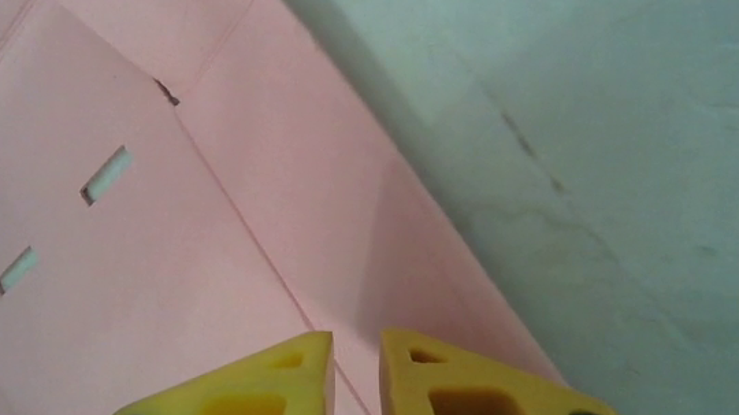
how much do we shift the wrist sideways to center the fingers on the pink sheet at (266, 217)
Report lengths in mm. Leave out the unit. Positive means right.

-18

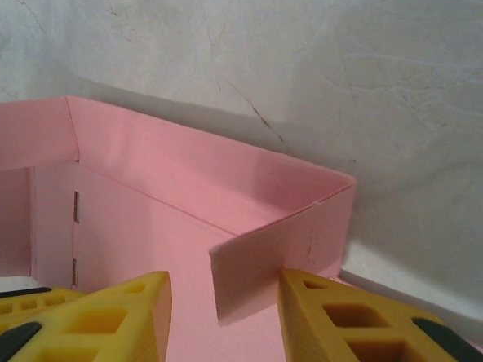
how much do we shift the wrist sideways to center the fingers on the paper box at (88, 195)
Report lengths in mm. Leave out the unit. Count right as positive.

-75

